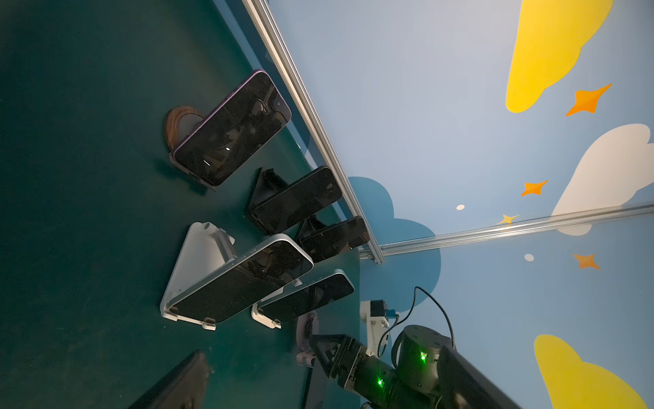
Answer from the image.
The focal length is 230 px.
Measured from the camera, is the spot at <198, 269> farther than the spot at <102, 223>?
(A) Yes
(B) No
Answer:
(A) Yes
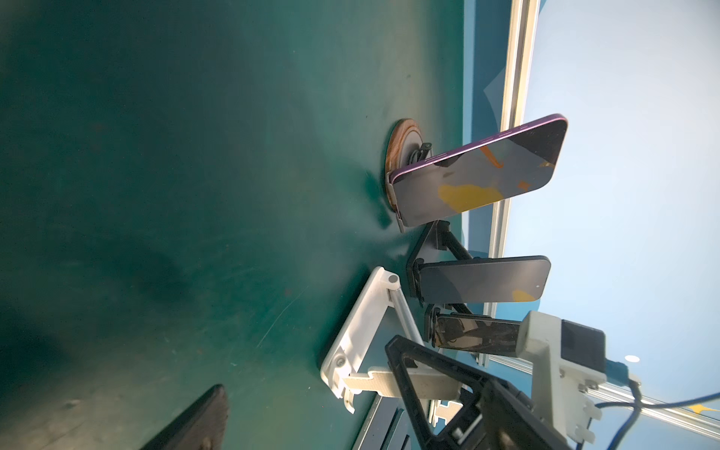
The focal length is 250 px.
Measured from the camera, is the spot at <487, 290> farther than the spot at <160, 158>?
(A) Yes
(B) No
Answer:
(A) Yes
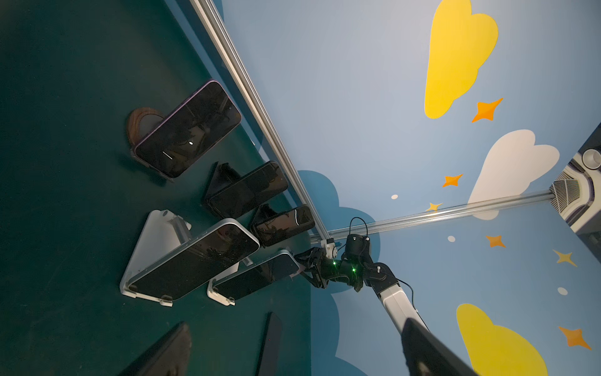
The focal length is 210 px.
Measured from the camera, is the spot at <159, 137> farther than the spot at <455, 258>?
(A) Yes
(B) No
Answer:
(B) No
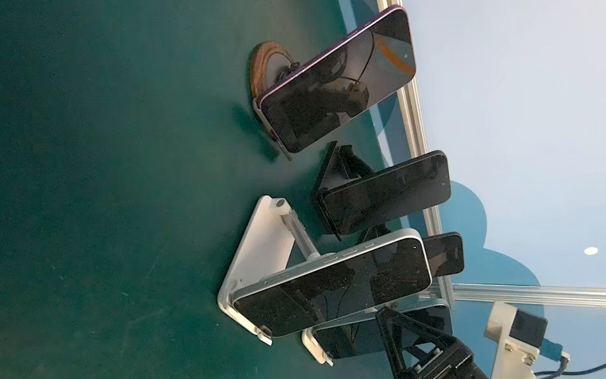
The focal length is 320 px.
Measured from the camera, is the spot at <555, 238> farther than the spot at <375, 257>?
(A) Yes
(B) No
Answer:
(A) Yes
